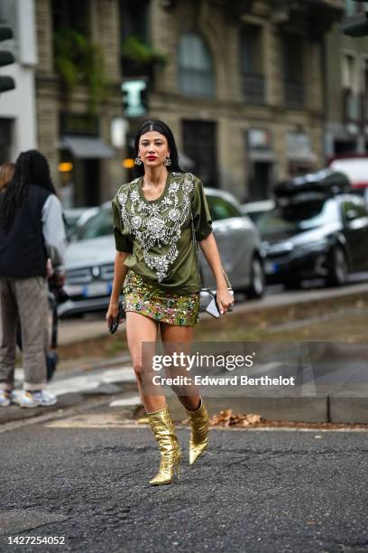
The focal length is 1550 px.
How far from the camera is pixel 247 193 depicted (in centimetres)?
4770

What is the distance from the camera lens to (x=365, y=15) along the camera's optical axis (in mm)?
13112

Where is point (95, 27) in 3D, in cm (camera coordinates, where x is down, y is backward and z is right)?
(-626, -3894, -224)

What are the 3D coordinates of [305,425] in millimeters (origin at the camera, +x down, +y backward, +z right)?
(931, -9706, 761)

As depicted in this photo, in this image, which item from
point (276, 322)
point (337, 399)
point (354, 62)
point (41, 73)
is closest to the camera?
point (337, 399)

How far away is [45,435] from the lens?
9656 millimetres

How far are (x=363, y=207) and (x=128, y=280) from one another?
2047 centimetres

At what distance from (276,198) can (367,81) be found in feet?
108

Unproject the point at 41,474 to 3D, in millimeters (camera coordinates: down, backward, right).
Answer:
(1025, -8010, -736)

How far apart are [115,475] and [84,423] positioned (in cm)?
246

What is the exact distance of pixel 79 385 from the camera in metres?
12.3

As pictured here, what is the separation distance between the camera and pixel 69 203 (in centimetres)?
3729

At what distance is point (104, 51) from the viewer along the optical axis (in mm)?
39227

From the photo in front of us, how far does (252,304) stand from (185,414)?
488 inches

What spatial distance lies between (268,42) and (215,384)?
42.9 m

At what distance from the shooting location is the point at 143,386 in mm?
7296

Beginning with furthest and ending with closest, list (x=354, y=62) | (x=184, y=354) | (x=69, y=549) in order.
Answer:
(x=354, y=62)
(x=184, y=354)
(x=69, y=549)

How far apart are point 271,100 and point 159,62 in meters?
9.40

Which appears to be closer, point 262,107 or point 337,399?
point 337,399

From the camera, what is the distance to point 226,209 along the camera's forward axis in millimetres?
22984

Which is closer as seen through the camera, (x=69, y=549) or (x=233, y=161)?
(x=69, y=549)

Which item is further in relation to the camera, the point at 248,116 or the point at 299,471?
the point at 248,116

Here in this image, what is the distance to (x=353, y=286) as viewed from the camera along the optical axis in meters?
26.6
